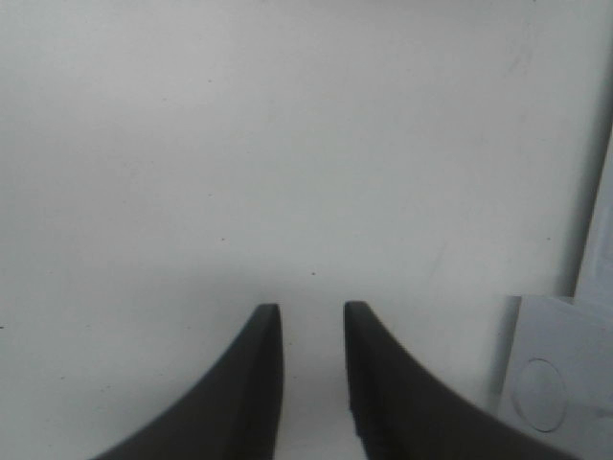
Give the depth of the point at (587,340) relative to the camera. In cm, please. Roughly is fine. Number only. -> 22
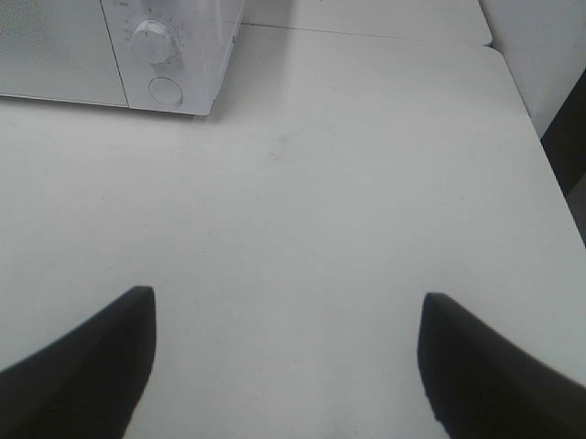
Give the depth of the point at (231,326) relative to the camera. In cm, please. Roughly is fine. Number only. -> 37
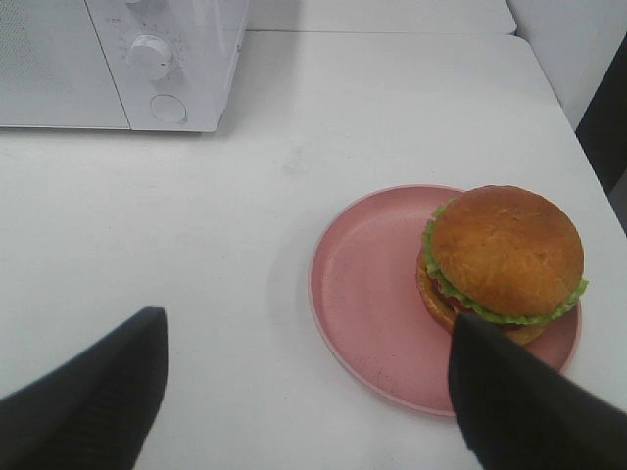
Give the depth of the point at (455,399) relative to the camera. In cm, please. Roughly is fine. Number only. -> 12
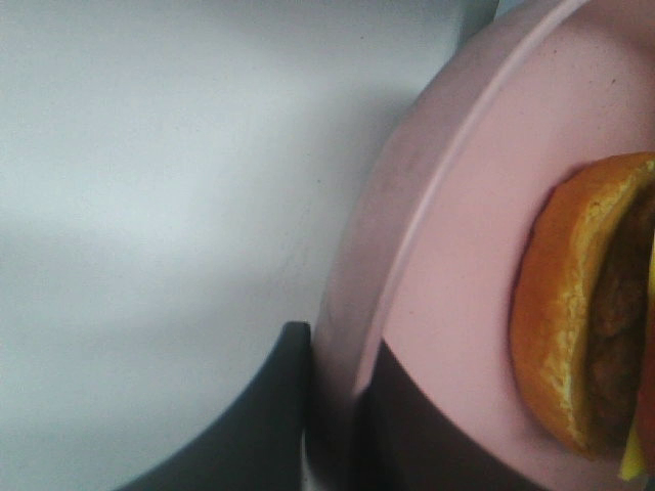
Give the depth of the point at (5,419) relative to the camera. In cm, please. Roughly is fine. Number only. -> 16
